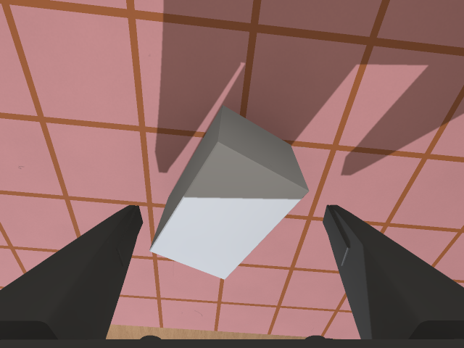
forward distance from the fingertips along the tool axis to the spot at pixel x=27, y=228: 2 centimetres
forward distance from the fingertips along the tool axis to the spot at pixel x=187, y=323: 2 centimetres
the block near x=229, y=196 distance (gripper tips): 3 centimetres
